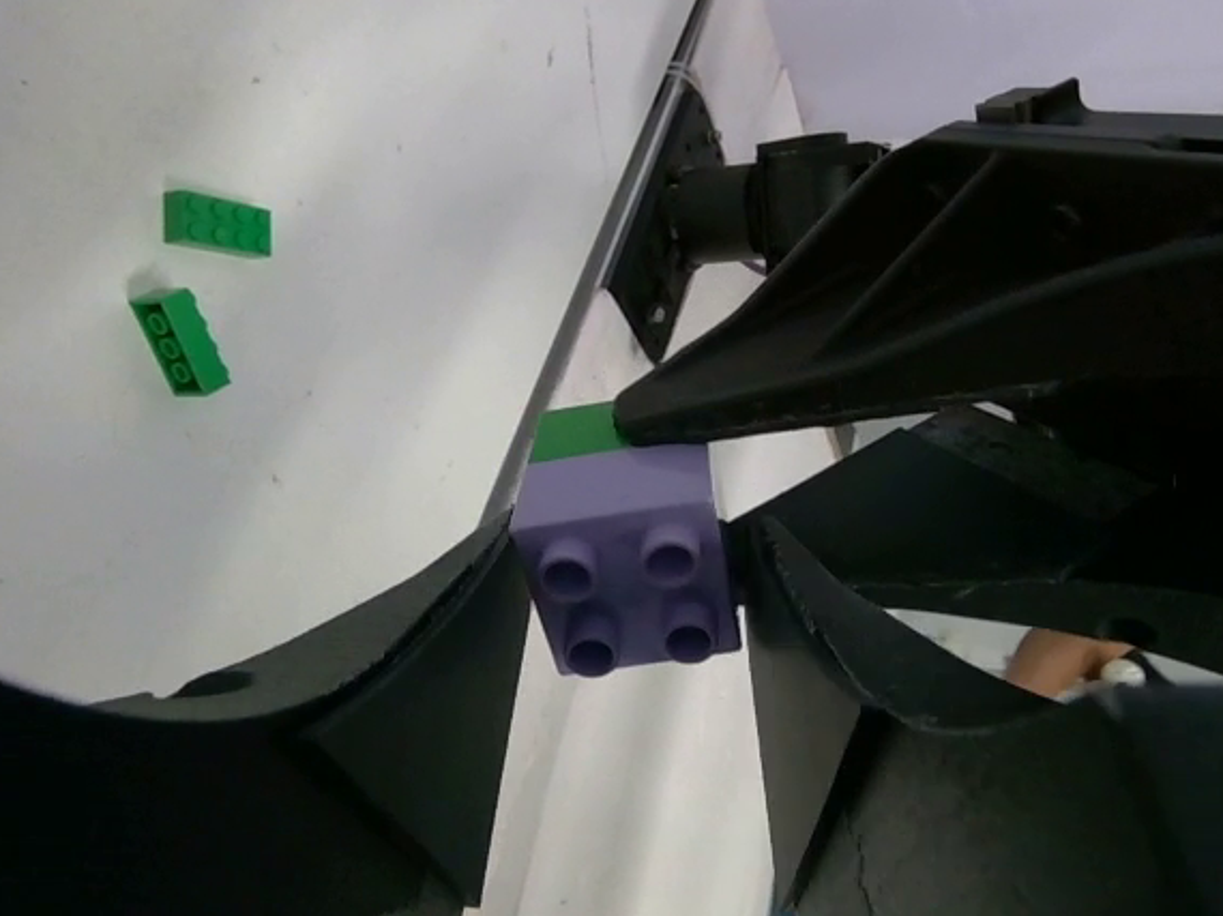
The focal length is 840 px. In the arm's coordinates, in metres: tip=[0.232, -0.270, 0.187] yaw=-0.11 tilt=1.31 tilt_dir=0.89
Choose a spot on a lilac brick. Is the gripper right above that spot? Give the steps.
Lilac brick: pixel (612, 528)
Going straight down, the gripper lands at: (60, 503)
Offset right in the picture: about -0.019 m (as if seen from straight overhead; perspective puts the point's pixel right of the landing spot)
Offset up in the picture: about 0.001 m
Picture right, in the arm's axes = (cos(yaw), sin(yaw)) = (cos(-0.11), sin(-0.11)) = (0.994, -0.110)
Picture up, in the arm's axes = (-sin(yaw), cos(yaw)) = (0.110, 0.994)
Move = offset right * picture right + offset up * picture up = -0.019 * (0.994, -0.110) + 0.001 * (0.110, 0.994) = (-0.019, 0.003) m
Goal = tip + move = (0.232, -0.270) + (-0.019, 0.003) = (0.213, -0.267) m
Distance to move = sqrt((-0.019)^2 + 0.003^2) = 0.019 m
Lined up (within 0.02 m)? 0.019 < 0.02, so yes
